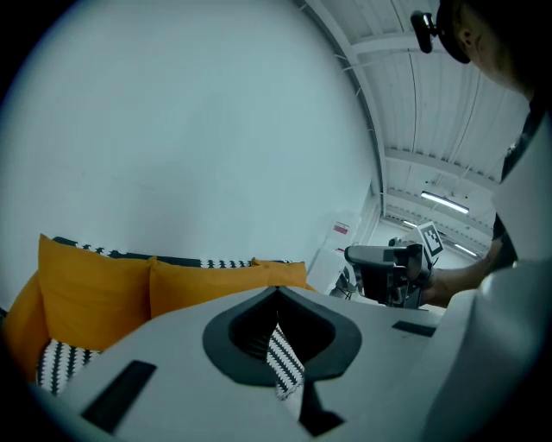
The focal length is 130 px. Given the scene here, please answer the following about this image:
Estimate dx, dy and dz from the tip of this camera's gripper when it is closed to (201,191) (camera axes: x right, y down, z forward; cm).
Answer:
(-33.5, -18.8, 42.2)

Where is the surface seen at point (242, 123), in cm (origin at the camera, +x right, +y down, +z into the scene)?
(-15.2, -47.1, 53.2)

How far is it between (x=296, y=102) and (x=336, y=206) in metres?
1.153

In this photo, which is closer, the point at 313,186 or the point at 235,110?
the point at 235,110

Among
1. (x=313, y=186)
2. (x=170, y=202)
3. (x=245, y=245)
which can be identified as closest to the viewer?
(x=170, y=202)

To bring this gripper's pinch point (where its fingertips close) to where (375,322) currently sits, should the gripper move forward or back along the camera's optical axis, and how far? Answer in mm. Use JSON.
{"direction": "back", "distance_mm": 66}

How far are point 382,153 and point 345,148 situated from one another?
136.1 centimetres

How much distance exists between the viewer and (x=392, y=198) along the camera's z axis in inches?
136.88

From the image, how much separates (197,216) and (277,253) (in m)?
0.658

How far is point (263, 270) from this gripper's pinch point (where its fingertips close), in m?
0.633

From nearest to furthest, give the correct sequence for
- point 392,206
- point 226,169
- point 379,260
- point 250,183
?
point 379,260, point 226,169, point 250,183, point 392,206

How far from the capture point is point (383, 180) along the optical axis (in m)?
2.578

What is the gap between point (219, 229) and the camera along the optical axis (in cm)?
64.8

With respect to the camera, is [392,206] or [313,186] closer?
[313,186]

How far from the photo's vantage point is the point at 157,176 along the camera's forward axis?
0.392 meters

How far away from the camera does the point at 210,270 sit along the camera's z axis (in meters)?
0.473

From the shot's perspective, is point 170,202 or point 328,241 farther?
point 328,241

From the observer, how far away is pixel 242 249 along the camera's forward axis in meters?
0.786

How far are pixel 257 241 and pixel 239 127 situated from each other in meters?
0.663

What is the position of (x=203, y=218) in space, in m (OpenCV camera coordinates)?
(-0.340, -0.011, 0.576)

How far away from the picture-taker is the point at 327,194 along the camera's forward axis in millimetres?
1217

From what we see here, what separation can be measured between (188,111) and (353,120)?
5.408 feet

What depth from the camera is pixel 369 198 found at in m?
3.230

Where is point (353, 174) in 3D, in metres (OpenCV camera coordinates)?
(1.036, -0.609, 1.498)

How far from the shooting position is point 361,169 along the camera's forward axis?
5.483 feet

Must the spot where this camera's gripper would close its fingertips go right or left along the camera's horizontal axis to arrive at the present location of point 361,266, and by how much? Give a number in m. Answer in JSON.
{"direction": "right", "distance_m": 0.137}

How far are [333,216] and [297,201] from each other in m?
0.715
